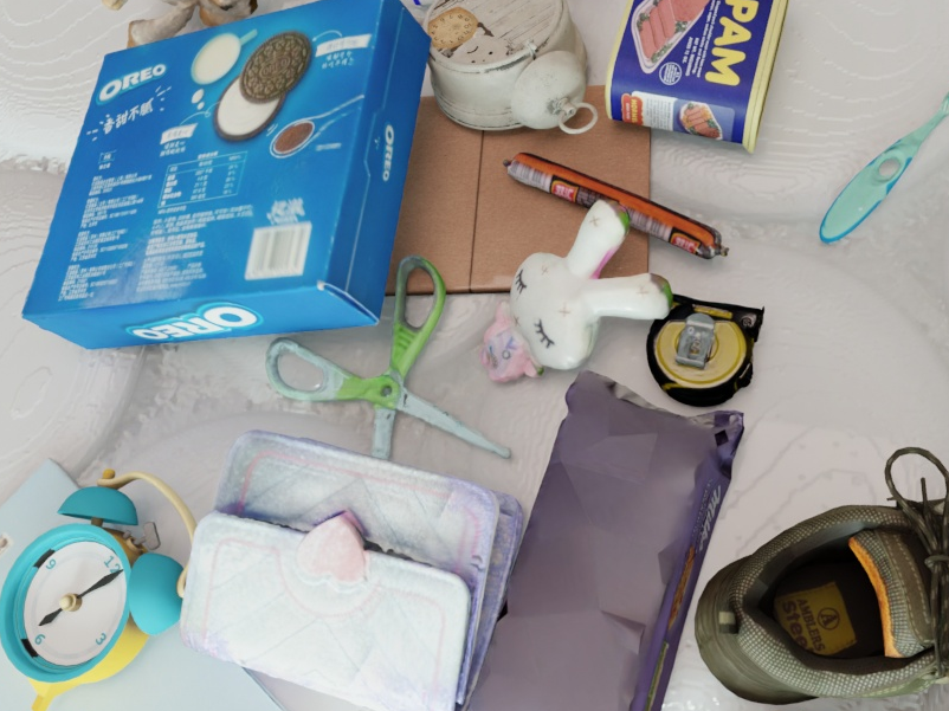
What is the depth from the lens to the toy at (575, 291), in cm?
61.6
